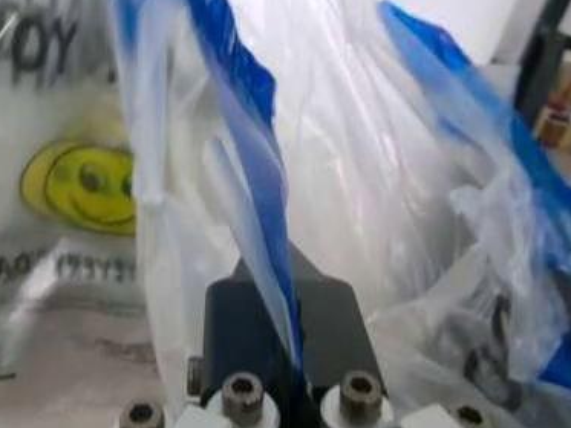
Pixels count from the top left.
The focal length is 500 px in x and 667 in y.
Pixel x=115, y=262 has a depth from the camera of 42.2 cm.
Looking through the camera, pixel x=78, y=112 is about 37.6 cm away.
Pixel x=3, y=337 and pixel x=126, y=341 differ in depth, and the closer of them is pixel x=3, y=337.
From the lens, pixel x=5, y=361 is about 38.9 cm away.
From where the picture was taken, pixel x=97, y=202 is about 40.2 cm away.
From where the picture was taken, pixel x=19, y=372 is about 39.8 cm away.
